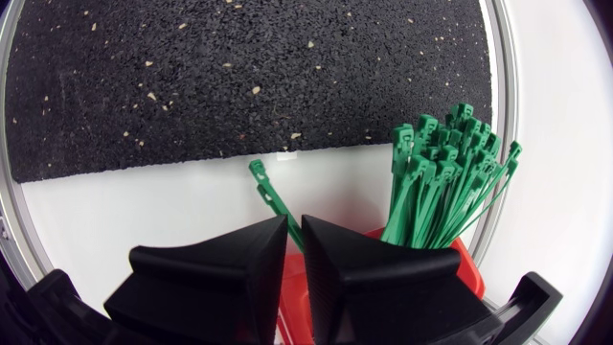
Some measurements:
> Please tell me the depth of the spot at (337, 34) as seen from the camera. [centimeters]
12.9 cm.
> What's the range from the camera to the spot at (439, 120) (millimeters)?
179 mm.
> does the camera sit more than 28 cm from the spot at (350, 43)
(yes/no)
No.
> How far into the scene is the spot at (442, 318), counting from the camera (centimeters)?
2.6 cm.
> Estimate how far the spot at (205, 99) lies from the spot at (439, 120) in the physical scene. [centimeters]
20.3 cm.
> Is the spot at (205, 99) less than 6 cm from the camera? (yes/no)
No.
